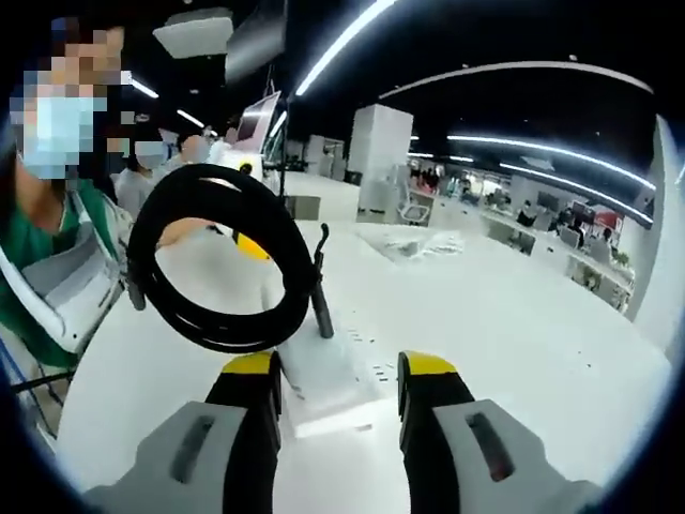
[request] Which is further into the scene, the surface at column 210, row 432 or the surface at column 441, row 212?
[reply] the surface at column 441, row 212
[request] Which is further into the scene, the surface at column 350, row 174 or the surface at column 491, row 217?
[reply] the surface at column 350, row 174
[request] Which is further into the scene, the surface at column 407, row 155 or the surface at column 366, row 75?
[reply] the surface at column 407, row 155
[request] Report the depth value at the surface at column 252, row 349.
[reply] 10 cm
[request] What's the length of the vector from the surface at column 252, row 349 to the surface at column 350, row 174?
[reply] 484 cm
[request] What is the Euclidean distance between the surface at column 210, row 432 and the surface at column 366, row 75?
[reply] 442 cm
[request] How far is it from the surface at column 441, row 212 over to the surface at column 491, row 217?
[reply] 68 cm
